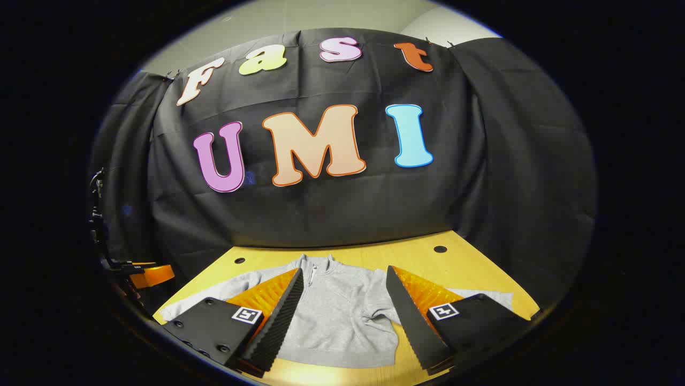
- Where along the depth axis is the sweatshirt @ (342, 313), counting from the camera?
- 0.312 metres
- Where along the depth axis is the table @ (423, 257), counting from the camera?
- 0.522 metres
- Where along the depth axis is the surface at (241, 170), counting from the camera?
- 0.576 metres
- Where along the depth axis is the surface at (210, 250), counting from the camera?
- 0.620 metres
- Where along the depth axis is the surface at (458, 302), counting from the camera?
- 0.065 metres
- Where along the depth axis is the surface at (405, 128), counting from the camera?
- 0.618 metres
